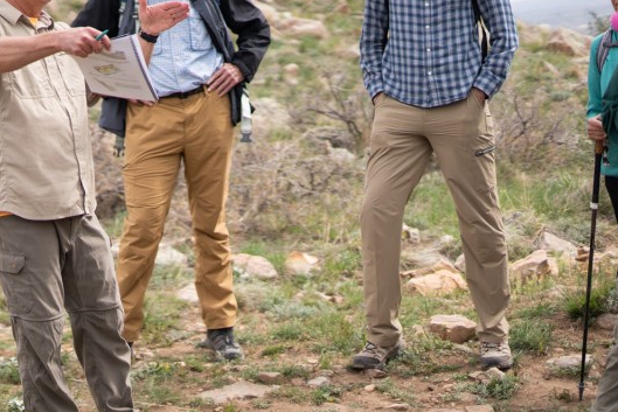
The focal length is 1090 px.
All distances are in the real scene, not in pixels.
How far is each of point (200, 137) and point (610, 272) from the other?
2.76 metres

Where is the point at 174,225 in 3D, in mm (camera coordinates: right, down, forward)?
(-1045, 155, 8428)

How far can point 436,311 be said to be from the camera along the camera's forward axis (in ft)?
21.3

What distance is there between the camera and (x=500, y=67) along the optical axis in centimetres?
533

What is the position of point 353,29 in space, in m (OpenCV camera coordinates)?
(0.64, -2.56, 15.84)

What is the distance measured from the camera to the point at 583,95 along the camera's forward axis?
11916mm

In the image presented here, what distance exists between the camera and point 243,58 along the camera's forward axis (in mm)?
5603

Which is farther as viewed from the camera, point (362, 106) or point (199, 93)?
point (362, 106)

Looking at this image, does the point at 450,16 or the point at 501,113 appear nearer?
the point at 450,16

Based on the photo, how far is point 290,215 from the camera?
8.40 m

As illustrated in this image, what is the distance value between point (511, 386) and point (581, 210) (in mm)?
3674

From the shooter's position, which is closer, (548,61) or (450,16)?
(450,16)

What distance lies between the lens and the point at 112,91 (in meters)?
4.63

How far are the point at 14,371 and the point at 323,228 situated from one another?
324 centimetres

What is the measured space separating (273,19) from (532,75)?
4432mm

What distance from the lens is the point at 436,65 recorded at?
5.32 metres

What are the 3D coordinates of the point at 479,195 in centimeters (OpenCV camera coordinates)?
(82, -5, 540)

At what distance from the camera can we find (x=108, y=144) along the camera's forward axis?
9.50m

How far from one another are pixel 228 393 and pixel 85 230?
151cm

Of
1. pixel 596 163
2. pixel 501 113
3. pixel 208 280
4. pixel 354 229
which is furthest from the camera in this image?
pixel 501 113

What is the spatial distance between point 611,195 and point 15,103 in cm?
247

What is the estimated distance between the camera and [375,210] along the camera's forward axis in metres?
5.44

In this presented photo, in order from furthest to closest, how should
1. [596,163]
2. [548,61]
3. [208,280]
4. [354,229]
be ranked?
[548,61]
[354,229]
[208,280]
[596,163]
